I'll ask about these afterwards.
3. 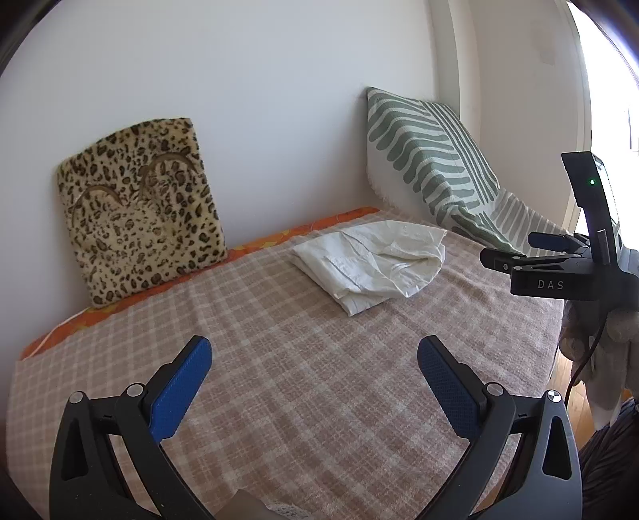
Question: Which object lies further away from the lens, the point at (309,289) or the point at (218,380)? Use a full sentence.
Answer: Of the point at (309,289) and the point at (218,380), the one sitting further away is the point at (309,289).

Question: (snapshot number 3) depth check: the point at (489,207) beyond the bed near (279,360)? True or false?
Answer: True

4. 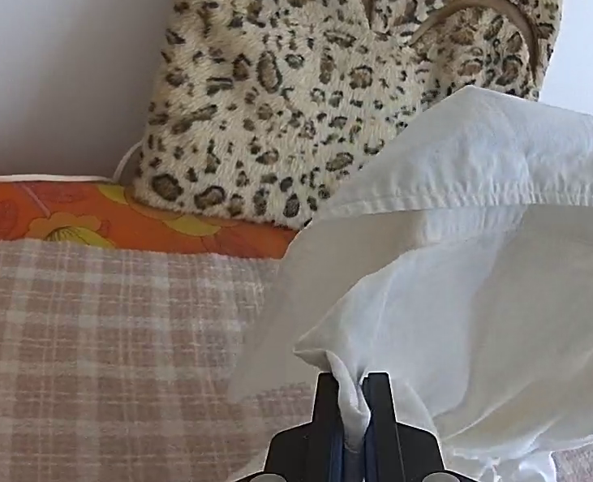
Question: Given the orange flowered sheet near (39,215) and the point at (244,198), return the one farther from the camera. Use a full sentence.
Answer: Of the orange flowered sheet near (39,215) and the point at (244,198), the one with the larger depth is the point at (244,198).

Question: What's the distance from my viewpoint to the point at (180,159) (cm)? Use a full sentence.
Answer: The point at (180,159) appears at a camera distance of 37 cm.

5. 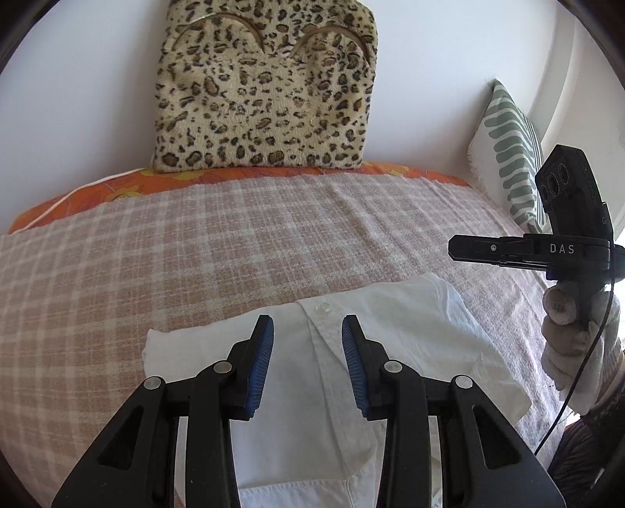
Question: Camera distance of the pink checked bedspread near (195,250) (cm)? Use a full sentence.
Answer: Seen from the camera, the pink checked bedspread near (195,250) lies at a depth of 21 cm.

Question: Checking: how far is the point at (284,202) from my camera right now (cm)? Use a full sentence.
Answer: The depth at the point at (284,202) is 28 cm.

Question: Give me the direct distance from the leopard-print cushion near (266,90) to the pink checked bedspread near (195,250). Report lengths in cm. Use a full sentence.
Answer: The straight-line distance between the leopard-print cushion near (266,90) and the pink checked bedspread near (195,250) is 25 cm.

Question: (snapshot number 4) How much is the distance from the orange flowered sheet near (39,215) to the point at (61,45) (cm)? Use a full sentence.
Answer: The actual distance between the orange flowered sheet near (39,215) and the point at (61,45) is close to 13 cm.

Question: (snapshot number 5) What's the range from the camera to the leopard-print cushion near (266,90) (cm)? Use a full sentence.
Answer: The camera is separated from the leopard-print cushion near (266,90) by 28 cm.

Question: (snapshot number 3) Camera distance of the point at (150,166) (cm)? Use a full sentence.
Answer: Along the camera's viewing axis, the point at (150,166) is 39 cm out.

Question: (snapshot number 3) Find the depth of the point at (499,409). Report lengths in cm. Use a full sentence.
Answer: The depth of the point at (499,409) is 5 cm.

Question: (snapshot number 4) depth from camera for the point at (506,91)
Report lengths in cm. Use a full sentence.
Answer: The camera's distance to the point at (506,91) comes out to 42 cm.

